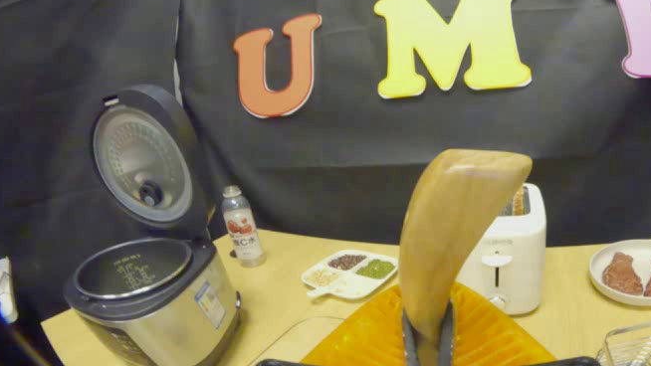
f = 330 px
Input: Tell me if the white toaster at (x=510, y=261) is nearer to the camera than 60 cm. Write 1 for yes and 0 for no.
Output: 1
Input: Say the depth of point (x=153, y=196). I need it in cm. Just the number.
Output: 44.8
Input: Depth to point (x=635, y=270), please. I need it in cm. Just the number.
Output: 30.9
